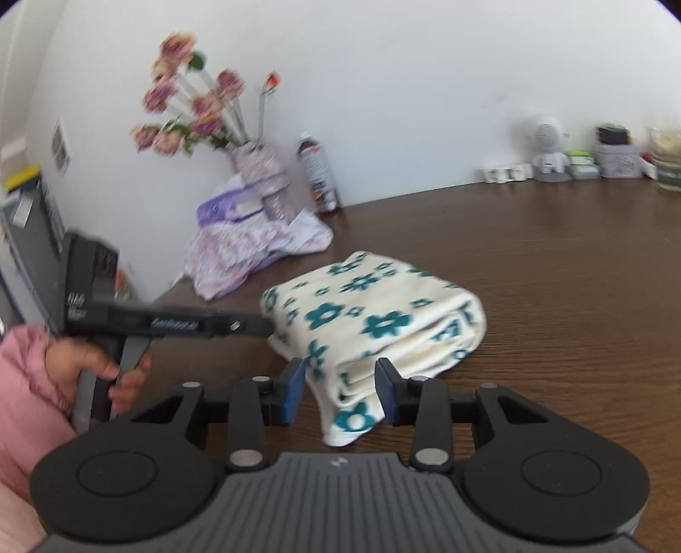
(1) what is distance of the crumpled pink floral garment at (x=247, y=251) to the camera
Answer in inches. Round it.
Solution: approximately 21 in
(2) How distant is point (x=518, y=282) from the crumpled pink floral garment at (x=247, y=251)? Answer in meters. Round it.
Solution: approximately 0.43 m
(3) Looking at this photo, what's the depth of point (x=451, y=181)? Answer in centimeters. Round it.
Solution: approximately 67 cm
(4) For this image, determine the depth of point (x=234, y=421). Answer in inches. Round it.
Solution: approximately 3 in
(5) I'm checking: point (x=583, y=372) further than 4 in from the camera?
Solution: yes
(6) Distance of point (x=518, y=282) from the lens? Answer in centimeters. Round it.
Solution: approximately 28 cm
